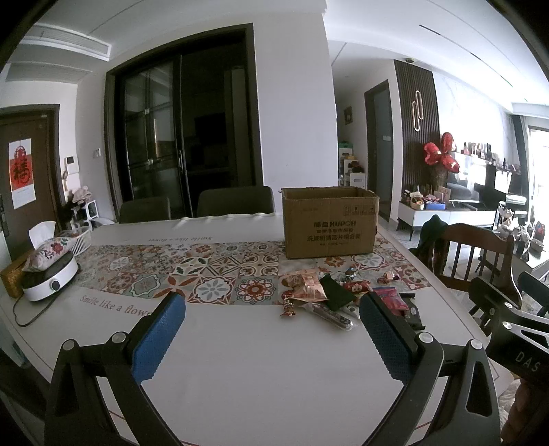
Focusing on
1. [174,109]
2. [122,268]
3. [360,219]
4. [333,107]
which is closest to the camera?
[360,219]

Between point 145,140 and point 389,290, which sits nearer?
point 389,290

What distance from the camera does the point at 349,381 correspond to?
20.6 cm

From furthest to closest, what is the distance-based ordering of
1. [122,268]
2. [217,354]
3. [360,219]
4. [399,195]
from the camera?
[399,195] → [122,268] → [360,219] → [217,354]

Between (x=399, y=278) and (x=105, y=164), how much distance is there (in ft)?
7.875

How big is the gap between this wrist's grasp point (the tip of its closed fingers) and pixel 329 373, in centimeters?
19.0

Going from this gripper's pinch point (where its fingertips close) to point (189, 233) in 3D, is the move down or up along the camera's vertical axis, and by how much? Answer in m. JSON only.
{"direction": "up", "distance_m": 0.034}

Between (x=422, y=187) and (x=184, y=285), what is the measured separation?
2.871 m

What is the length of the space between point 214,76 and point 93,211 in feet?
5.986

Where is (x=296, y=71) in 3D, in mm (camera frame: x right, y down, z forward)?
(186, -1245, 1272)

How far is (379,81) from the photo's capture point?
2222 mm

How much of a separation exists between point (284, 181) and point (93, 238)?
53.68 inches

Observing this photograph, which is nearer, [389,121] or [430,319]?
[430,319]

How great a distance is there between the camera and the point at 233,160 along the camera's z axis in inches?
68.92

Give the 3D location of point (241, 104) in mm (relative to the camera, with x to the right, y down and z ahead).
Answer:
(-255, -1067, 1509)

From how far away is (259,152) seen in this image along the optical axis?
1.526 metres

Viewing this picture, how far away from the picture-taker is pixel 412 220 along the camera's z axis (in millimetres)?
2048

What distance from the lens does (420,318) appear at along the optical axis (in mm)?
279

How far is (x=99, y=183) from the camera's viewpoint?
5.268 ft

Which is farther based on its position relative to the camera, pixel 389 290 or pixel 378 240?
pixel 378 240

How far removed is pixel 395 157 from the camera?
92.59 inches

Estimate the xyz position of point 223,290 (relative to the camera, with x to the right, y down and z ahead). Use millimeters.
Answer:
(-99, 118, 416)

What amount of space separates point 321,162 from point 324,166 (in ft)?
0.125

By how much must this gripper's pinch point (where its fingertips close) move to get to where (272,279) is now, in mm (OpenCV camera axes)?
(1, 64, 317)

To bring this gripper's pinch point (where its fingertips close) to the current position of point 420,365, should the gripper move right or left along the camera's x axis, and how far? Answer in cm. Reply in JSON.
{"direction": "right", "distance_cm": 5.0}

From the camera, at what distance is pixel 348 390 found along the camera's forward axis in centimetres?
19.5

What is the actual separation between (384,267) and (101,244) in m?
1.049
